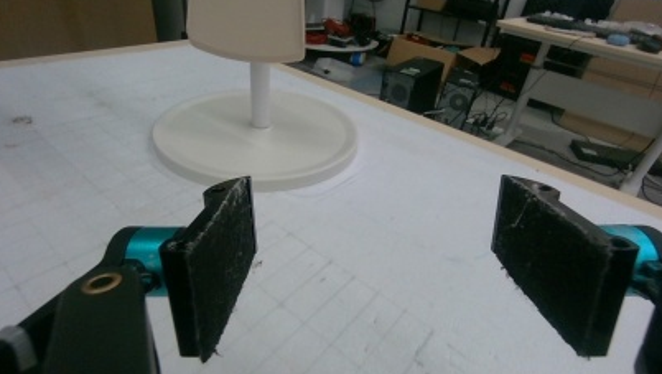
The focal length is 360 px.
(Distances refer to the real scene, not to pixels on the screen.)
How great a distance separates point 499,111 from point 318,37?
1514mm

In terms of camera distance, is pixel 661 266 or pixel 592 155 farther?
pixel 592 155

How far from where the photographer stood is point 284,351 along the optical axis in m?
0.190

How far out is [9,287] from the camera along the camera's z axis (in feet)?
0.674

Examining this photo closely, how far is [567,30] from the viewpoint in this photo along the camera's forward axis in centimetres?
132.0

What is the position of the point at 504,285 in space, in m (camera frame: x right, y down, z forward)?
(0.119, 0.068, 0.243)

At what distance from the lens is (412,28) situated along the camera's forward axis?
3.249 meters

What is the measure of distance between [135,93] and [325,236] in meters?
0.336

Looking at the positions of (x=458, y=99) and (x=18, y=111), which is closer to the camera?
(x=18, y=111)

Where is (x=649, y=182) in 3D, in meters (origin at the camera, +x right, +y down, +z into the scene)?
(1.607, -0.025, 1.761)

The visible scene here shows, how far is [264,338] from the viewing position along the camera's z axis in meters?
0.195

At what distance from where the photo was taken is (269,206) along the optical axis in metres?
0.289

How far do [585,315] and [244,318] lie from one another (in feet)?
0.573

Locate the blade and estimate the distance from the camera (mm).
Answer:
(246, 22), 300 mm

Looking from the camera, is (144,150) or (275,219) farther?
(144,150)

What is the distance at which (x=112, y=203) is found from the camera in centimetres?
27.2

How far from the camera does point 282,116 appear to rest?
1.332 feet
